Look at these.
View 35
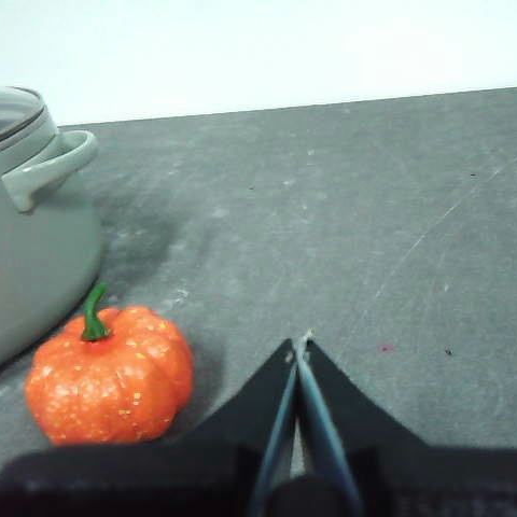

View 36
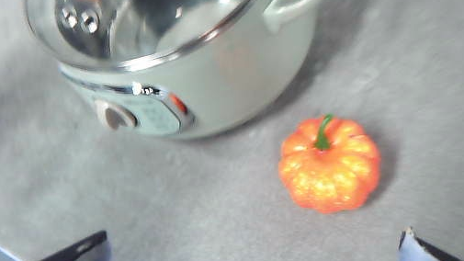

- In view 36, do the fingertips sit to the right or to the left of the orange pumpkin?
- Left.
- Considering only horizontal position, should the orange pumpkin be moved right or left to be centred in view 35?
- Right.
